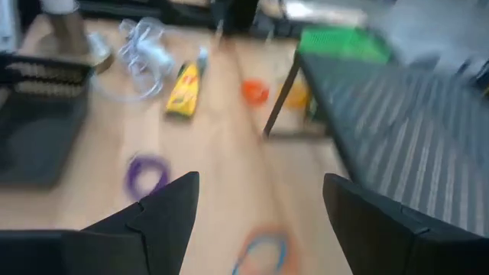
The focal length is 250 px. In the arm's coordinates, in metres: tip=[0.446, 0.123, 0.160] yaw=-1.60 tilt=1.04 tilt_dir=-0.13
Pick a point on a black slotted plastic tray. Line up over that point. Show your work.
Black slotted plastic tray: pixel (44, 84)
Where the gripper would land: (222, 265)
Gap right in the image: about -0.238 m
Gap up in the image: about 0.189 m
Image right, in the arm's axes = (cos(yaw), sin(yaw)) = (cos(-1.60), sin(-1.60)) = (-0.029, -1.000)
Image up, in the arm's axes = (-sin(yaw), cos(yaw)) = (1.000, -0.029)
Move = gap right * image right + gap up * image up = -0.238 * (-0.029, -1.000) + 0.189 * (1.000, -0.029) = (0.196, 0.233) m
Goal = tip + move = (0.446, 0.123) + (0.196, 0.233) = (0.642, 0.356) m
Distance to move = sqrt(0.196^2 + 0.233^2) = 0.304 m
Lined up already (within 0.02 m)? 0.304 >= 0.02, so no
